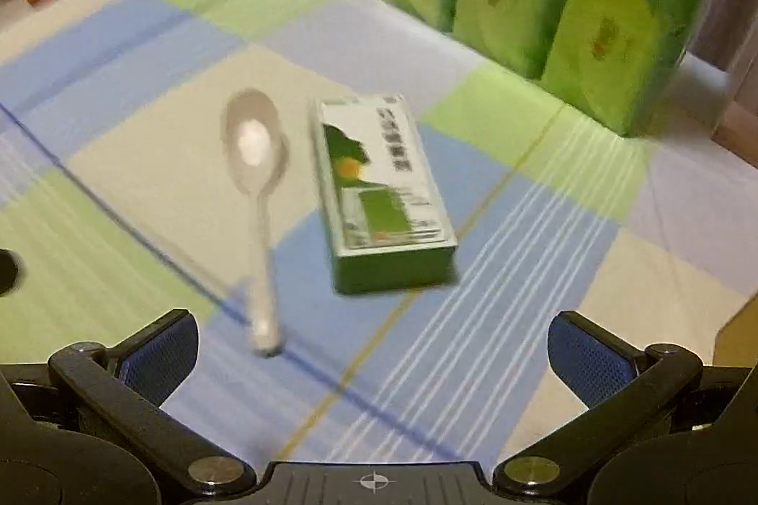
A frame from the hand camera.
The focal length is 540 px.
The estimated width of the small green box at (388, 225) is 56 millimetres.
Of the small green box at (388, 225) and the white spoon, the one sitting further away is the white spoon.
